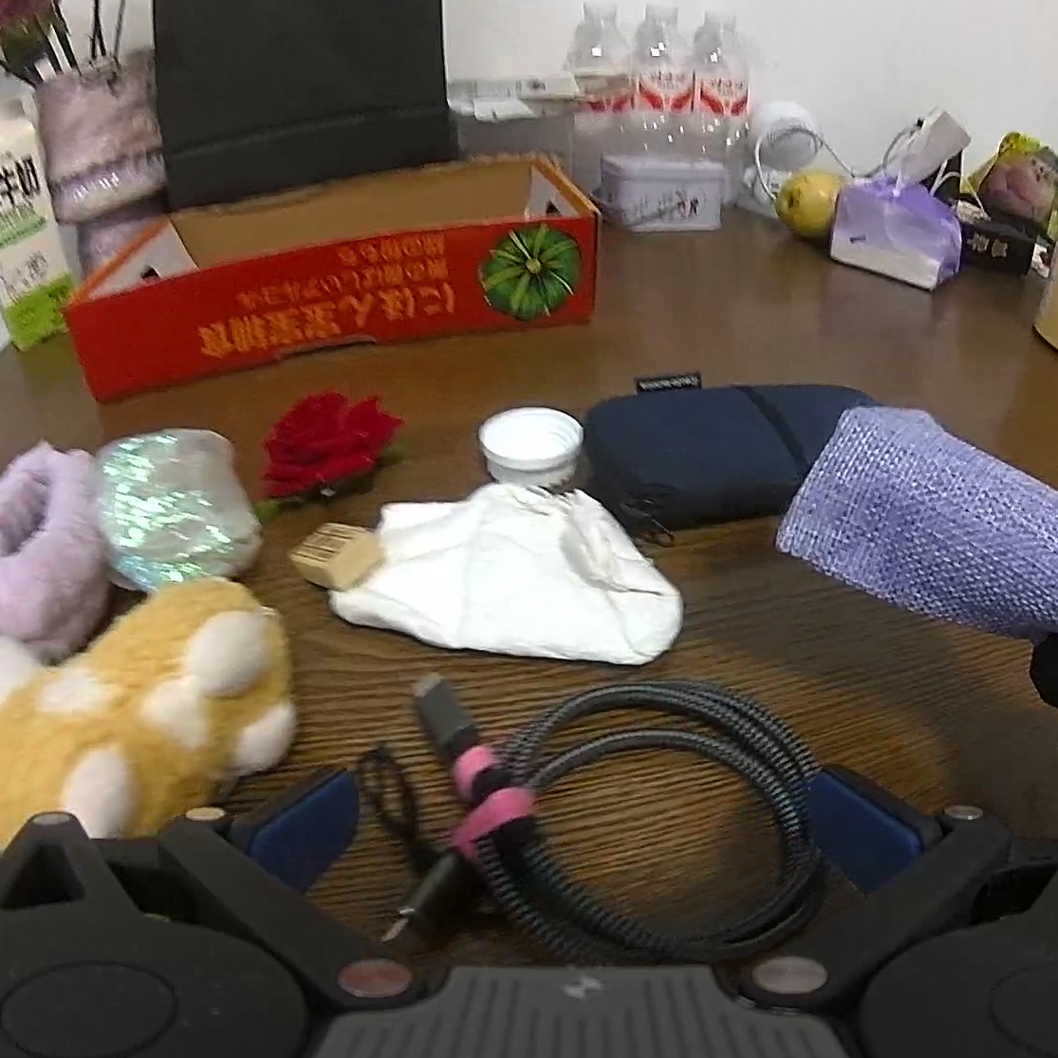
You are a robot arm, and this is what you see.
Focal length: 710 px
If the gripper drifted off the pouch @ (680, 458) and ended up over the yellow-and-white plush toy @ (121, 736), which way did it drift, right or left?
Answer:
left
Panning which way, right or left, would bring the yellow-and-white plush toy @ (121, 736) through the centre of the view before it exits?
Answer:
left
Assuming they are the same real size, which would fill less of this camera's frame, the yellow-and-white plush toy @ (121, 736) or the pouch @ (680, 458)?
Answer:
the pouch
